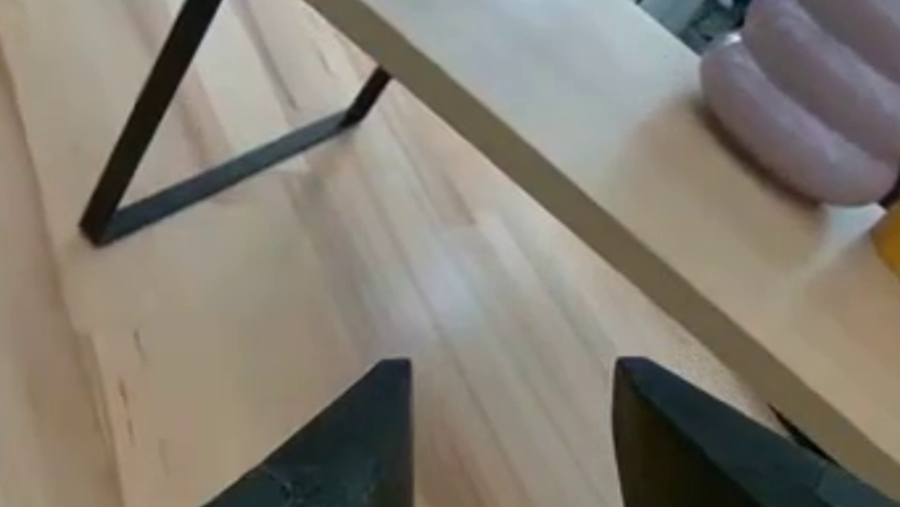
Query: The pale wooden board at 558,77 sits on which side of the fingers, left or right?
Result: Right.
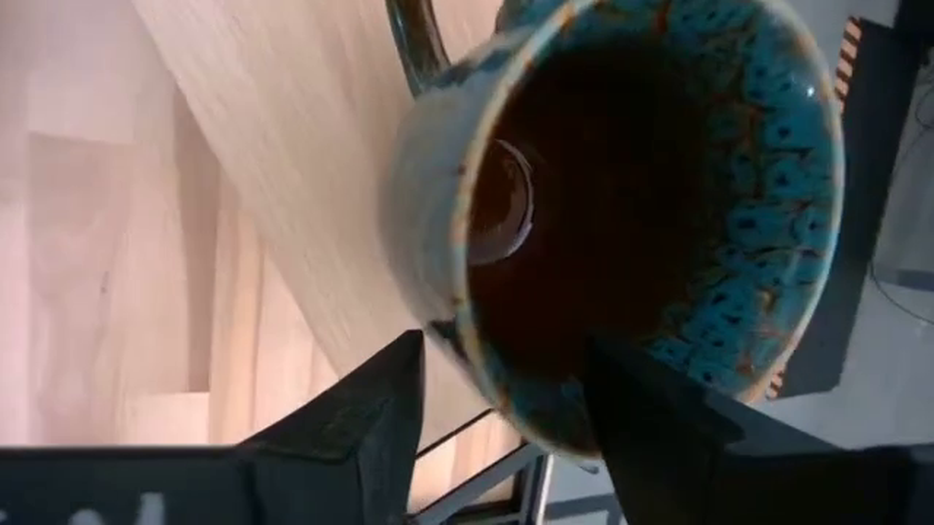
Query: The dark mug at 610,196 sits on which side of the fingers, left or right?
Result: Right.
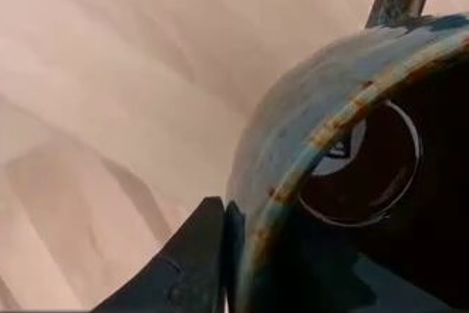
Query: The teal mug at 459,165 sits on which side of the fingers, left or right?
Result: Right.
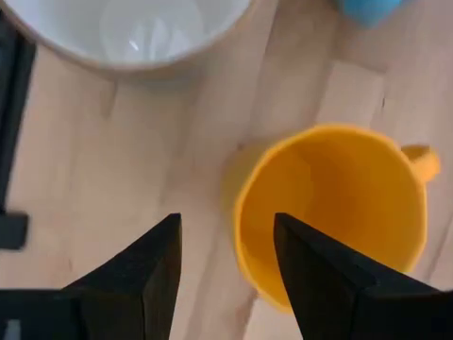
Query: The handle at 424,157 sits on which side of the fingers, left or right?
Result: Right.
